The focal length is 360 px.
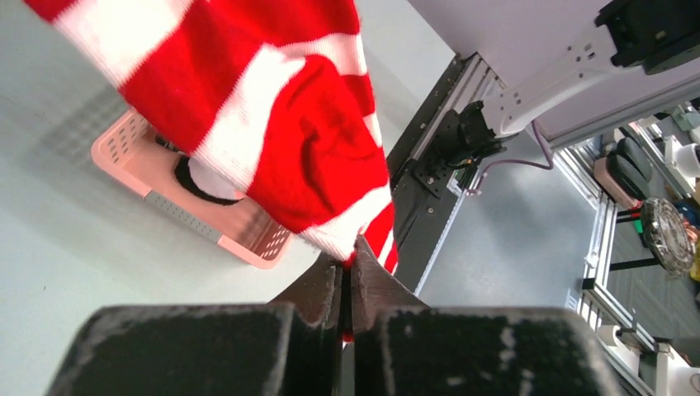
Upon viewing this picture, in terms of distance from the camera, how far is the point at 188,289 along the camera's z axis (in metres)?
0.41

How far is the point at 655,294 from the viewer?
2.68 m

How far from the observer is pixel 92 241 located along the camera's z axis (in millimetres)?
374

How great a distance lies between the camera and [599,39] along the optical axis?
14.65 inches

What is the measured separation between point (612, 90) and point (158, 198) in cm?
86.2

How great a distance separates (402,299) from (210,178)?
0.37m

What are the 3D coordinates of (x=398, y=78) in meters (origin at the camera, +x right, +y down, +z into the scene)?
(0.089, -0.231, 0.677)

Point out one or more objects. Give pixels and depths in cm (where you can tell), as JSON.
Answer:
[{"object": "red-and-white striped sock", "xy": [273, 124]}, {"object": "pink basket", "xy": [165, 202], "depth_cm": 34.3}, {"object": "tabletop", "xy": [75, 248], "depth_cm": 36.6}]

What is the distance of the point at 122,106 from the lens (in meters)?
0.42

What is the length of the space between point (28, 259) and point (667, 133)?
170.7 centimetres

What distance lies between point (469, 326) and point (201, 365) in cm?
2.4

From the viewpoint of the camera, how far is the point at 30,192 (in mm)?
360

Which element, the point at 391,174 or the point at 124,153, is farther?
the point at 391,174

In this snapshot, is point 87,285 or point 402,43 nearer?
point 87,285

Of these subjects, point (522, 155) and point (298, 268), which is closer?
point (298, 268)

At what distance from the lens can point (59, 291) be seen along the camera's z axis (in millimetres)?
351

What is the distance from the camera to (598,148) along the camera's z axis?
1011 millimetres

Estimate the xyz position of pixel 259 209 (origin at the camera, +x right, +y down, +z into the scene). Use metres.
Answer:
(-0.122, 0.013, 0.470)
